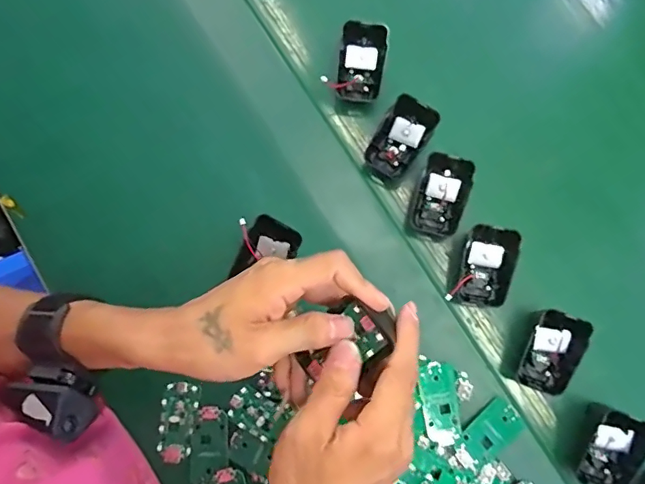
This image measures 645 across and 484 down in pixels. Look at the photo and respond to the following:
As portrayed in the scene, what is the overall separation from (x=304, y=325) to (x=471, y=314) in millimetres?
205

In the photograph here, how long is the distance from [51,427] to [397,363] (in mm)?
216

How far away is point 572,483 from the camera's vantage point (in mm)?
395

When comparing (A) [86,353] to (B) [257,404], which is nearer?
(A) [86,353]

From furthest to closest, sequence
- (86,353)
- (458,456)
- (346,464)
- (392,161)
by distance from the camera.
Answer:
(392,161) > (458,456) > (86,353) > (346,464)

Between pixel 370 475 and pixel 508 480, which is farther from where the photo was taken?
pixel 508 480

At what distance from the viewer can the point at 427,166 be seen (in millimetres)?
419

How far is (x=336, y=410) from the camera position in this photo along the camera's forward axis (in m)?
0.278

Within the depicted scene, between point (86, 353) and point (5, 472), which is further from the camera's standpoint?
point (86, 353)

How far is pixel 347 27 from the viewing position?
0.438m

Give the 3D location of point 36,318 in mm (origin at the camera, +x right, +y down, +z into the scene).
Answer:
(-186, 50, 312)

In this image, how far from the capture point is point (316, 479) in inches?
10.28

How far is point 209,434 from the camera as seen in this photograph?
0.405 meters

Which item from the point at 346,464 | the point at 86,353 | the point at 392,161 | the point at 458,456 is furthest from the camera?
the point at 392,161

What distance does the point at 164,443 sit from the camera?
1.334ft

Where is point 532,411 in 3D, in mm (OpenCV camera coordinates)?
(184, 148, 419)

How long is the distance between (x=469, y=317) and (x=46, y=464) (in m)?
0.338

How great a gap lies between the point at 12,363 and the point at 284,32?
372 mm

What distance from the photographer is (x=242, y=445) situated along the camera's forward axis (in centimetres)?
40.2

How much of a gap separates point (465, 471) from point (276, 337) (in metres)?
0.222

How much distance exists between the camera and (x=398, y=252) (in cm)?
43.1

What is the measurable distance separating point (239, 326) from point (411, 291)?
201 millimetres

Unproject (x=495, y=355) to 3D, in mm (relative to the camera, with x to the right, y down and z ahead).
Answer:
(152, 100, 422)
